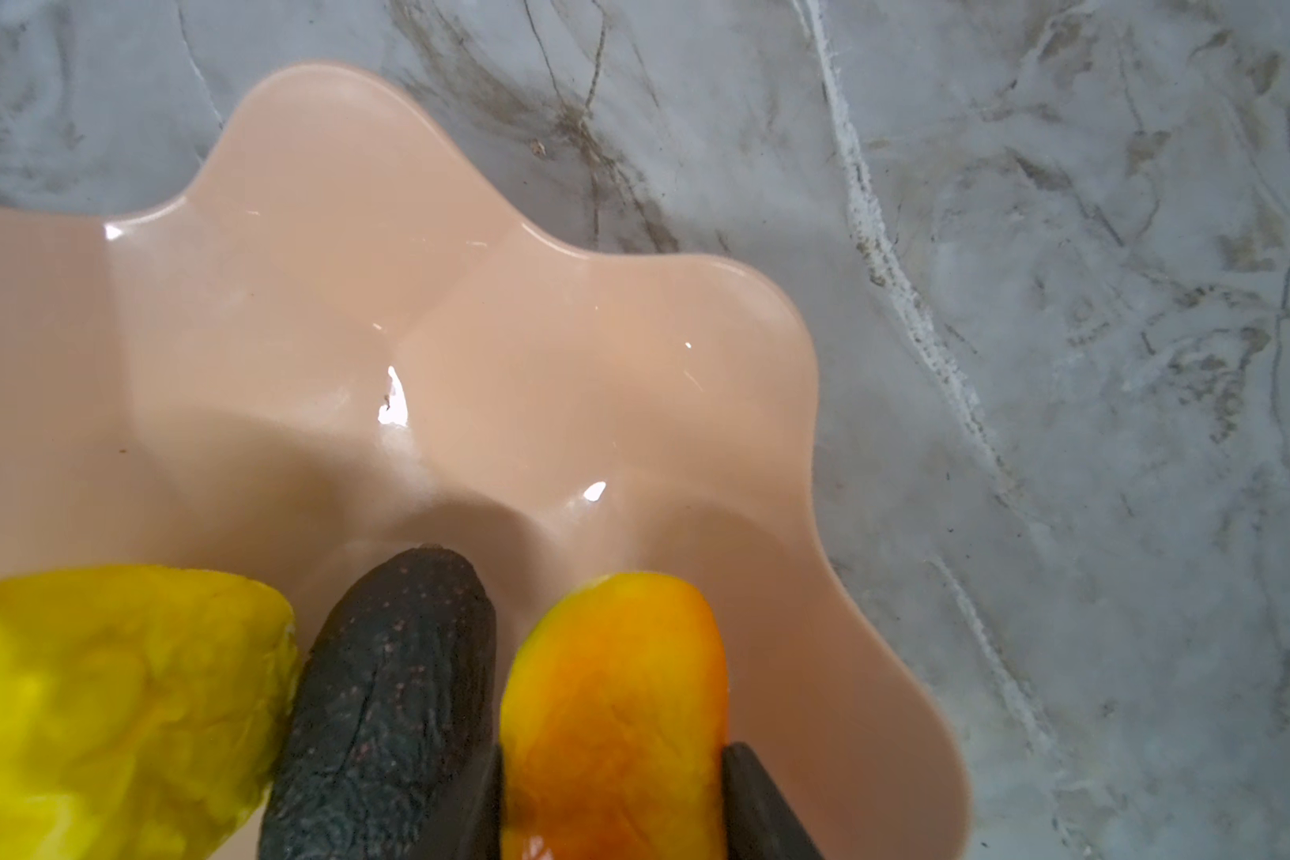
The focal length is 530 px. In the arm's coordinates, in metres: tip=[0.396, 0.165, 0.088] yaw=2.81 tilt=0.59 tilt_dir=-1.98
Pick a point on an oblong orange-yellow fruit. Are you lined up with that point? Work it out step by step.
Oblong orange-yellow fruit: at (616, 696)
Going straight down, the gripper lands at: (606, 772)
Offset right in the image ≈ 0.001 m
Offset up in the image ≈ 0.016 m
Image right, in the arm's axes = (cos(yaw), sin(yaw)) = (cos(2.81), sin(2.81)) = (-0.946, 0.326)
Image up, in the arm's axes = (-sin(yaw), cos(yaw)) = (-0.326, -0.946)
Move = offset right * image right + offset up * image up = 0.001 * (-0.946, 0.326) + 0.016 * (-0.326, -0.946) = (-0.006, -0.015) m
Target = tip + move = (0.396, 0.165) + (-0.006, -0.015) = (0.390, 0.150) m
Distance to move = sqrt((-0.006)^2 + (-0.015)^2) = 0.016 m
Lined up (within 0.02 m)? 0.016 < 0.02, so yes
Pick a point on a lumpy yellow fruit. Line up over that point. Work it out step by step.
Lumpy yellow fruit: at (79, 696)
Going straight down, the gripper lands at: (606, 772)
Offset right in the image ≈ -0.086 m
Offset up in the image ≈ 0.015 m
Image right, in the arm's axes = (cos(yaw), sin(yaw)) = (cos(2.81), sin(2.81)) = (-0.946, 0.326)
Image up, in the arm's axes = (-sin(yaw), cos(yaw)) = (-0.326, -0.946)
Move = offset right * image right + offset up * image up = -0.086 * (-0.946, 0.326) + 0.015 * (-0.326, -0.946) = (0.076, -0.042) m
Target = tip + move = (0.396, 0.165) + (0.076, -0.042) = (0.472, 0.123) m
Distance to move = sqrt(0.076^2 + (-0.042)^2) = 0.087 m
Lined up already (within 0.02 m)? 0.087 >= 0.02, so no
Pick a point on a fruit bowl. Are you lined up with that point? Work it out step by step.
Fruit bowl: at (284, 377)
Going straight down, the gripper lands at: (606, 772)
Offset right in the image ≈ -0.080 m
Offset up in the image ≈ 0.077 m
Image right, in the arm's axes = (cos(yaw), sin(yaw)) = (cos(2.81), sin(2.81)) = (-0.946, 0.326)
Image up, in the arm's axes = (-sin(yaw), cos(yaw)) = (-0.326, -0.946)
Move = offset right * image right + offset up * image up = -0.080 * (-0.946, 0.326) + 0.077 * (-0.326, -0.946) = (0.051, -0.099) m
Target = tip + move = (0.396, 0.165) + (0.051, -0.099) = (0.447, 0.066) m
Distance to move = sqrt(0.051^2 + (-0.099)^2) = 0.111 m
Lined up (within 0.02 m)? 0.111 >= 0.02, so no
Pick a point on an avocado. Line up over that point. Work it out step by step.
Avocado: at (390, 726)
Going straight down, the gripper lands at: (606, 772)
Offset right in the image ≈ -0.044 m
Offset up in the image ≈ 0.002 m
Image right, in the arm's axes = (cos(yaw), sin(yaw)) = (cos(2.81), sin(2.81)) = (-0.946, 0.326)
Image up, in the arm's axes = (-sin(yaw), cos(yaw)) = (-0.326, -0.946)
Move = offset right * image right + offset up * image up = -0.044 * (-0.946, 0.326) + 0.002 * (-0.326, -0.946) = (0.041, -0.016) m
Target = tip + move = (0.396, 0.165) + (0.041, -0.016) = (0.437, 0.149) m
Distance to move = sqrt(0.041^2 + (-0.016)^2) = 0.044 m
Lined up already (within 0.02 m)? 0.044 >= 0.02, so no
